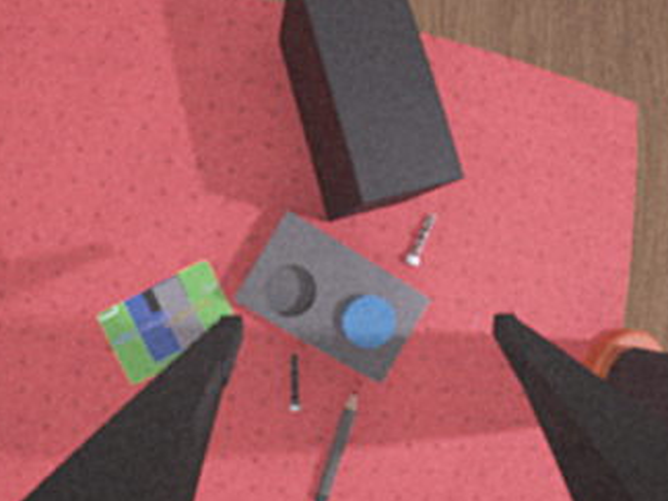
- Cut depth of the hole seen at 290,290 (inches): 0.5
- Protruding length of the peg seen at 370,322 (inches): 0.4
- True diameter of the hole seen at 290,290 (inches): 1.3
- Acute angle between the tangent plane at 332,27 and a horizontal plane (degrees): 0
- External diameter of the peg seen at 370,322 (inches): 1.3
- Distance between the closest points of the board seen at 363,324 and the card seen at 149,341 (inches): 0.2
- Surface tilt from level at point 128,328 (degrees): 0
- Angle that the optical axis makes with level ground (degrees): 80
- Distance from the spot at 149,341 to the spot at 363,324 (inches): 5.7
